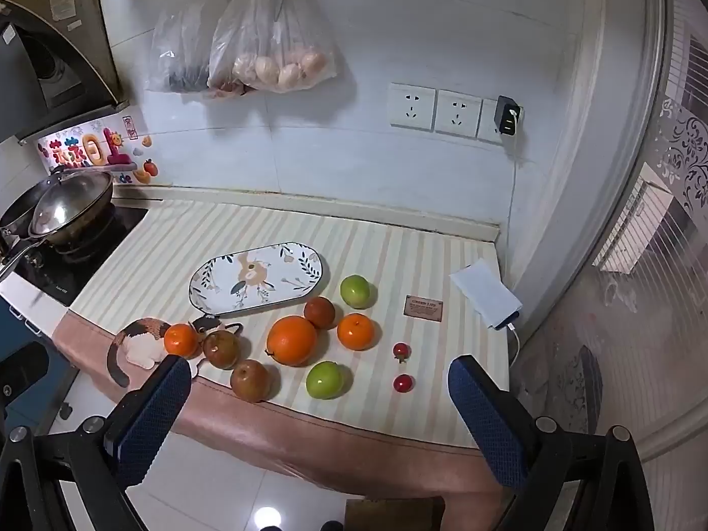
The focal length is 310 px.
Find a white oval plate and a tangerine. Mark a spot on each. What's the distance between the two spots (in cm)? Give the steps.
White oval plate: pixel (277, 272), depth ≈ 65.7 cm
Tangerine: pixel (291, 336), depth ≈ 48.2 cm
Gap in the image plane ≈ 10.7 cm
Depth gap = 65.7 - 48.2 = 17.5 cm
Total distance = √(gap in the image plane² + depth gap²) = √(10.7² + 17.5²) = 20.5 cm
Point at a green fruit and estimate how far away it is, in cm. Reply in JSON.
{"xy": [325, 380], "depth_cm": 44.8}
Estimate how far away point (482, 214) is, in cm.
66.0
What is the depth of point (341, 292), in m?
0.584
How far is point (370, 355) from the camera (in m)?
0.520
